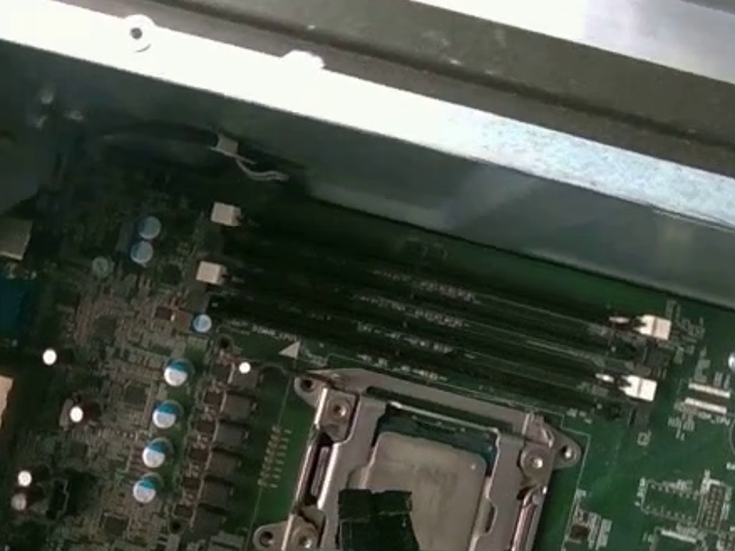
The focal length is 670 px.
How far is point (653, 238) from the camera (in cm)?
16.9
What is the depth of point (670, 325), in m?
0.234
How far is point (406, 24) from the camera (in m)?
0.088
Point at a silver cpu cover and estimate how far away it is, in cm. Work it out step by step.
Pixel: (478, 491)
Opposite edges: (304, 460), (538, 518)
Size in pixels = √((538 − 304)² + (518 − 460)²) = 241 px
True size ≈ 8.2 cm
Distance from the camera = focal length × true size / size in pixels = 670 × 8.2 / 241 = 22.8 cm
